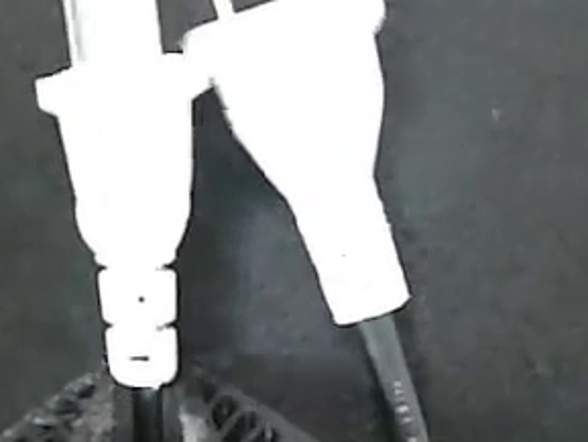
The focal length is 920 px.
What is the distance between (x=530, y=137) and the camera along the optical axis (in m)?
0.127

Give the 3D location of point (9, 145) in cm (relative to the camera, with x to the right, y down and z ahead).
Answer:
(-3.9, -1.0, 12.5)

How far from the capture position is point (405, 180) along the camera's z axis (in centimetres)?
12.6

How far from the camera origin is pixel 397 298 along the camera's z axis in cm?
12.4

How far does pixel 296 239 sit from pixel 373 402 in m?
0.025

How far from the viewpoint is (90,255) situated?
125mm

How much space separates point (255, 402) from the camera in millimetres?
116

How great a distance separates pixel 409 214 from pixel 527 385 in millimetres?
28

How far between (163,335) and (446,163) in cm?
4.4

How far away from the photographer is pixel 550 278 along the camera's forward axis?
12.7 centimetres

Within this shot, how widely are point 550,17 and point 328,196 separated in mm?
38

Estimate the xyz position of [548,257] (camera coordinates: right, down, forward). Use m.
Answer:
(0.034, 0.005, 0.127)

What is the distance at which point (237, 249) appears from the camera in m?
0.126

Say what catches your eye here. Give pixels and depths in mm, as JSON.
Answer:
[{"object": "white plug", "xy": [127, 147], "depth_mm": 109}]

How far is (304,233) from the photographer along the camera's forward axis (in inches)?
4.79
